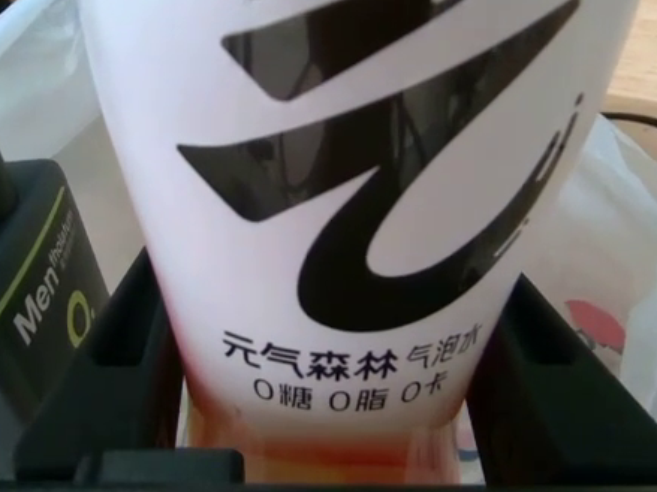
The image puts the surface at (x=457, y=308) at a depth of 7 cm.
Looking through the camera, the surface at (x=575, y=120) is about 6 cm away.
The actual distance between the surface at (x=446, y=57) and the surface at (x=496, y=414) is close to 7 cm.
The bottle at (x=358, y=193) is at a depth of 6 cm.
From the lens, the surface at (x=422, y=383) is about 8 cm away.
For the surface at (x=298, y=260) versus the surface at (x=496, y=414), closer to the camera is the surface at (x=298, y=260).
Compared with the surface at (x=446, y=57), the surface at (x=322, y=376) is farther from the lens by 3 cm.
